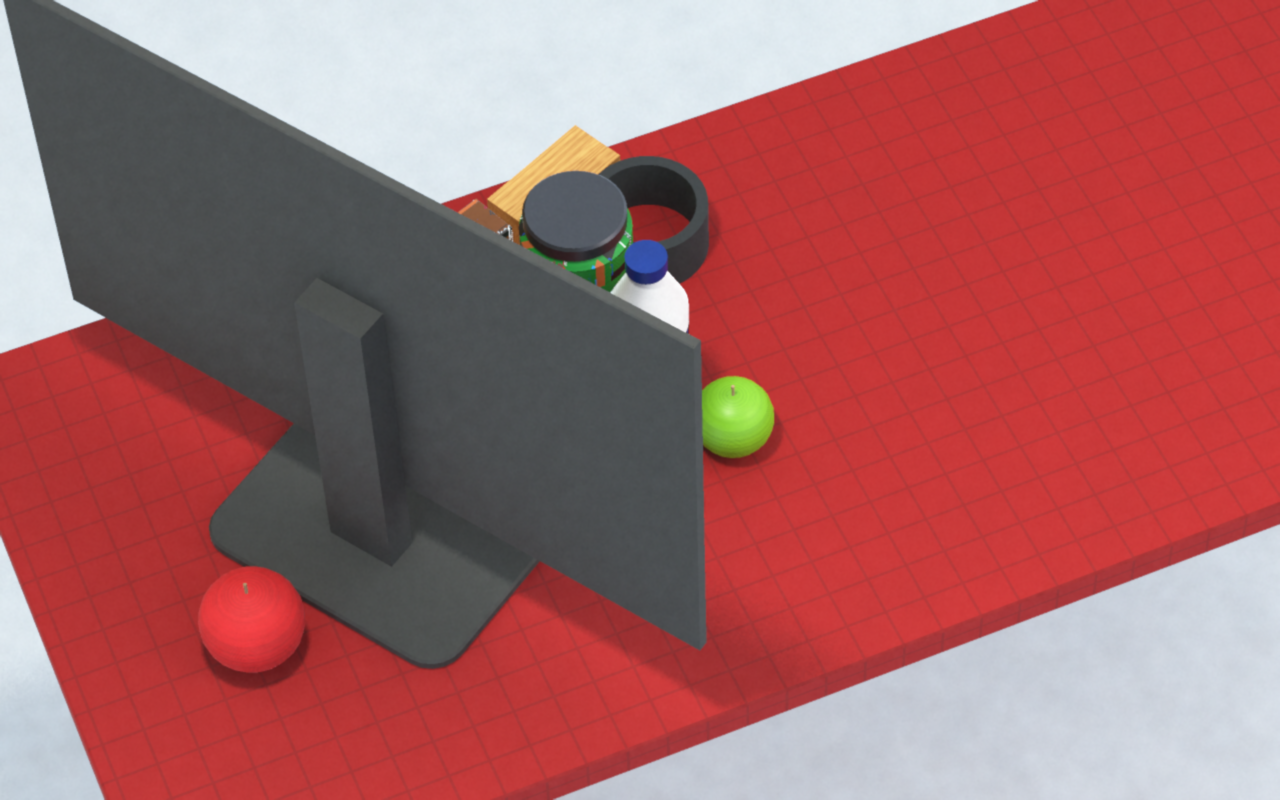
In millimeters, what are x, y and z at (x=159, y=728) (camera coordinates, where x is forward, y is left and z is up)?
(2662, 336, -230)

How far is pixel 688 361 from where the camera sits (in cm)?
233.5

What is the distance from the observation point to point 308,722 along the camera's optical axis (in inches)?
104.79

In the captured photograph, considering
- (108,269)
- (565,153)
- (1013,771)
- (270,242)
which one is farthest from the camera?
(1013,771)

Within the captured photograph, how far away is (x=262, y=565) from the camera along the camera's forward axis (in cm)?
272.9

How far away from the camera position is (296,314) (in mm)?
2538

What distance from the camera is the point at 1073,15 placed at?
9.964 feet

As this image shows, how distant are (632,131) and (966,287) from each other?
3.649 feet

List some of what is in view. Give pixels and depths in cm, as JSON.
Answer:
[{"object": "monitor", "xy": [374, 354], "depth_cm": 253.8}]

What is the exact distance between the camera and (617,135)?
12.922 feet

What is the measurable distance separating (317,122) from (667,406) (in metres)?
1.636

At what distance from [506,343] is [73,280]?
454 mm

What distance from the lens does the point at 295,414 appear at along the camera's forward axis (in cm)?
270.7

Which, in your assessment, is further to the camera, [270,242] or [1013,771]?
[1013,771]

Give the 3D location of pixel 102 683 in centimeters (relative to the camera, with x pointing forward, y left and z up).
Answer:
(268.5, 37.9, -20.0)

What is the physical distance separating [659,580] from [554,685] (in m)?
0.159

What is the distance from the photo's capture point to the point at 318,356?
2562mm

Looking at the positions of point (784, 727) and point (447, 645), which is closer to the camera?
point (447, 645)
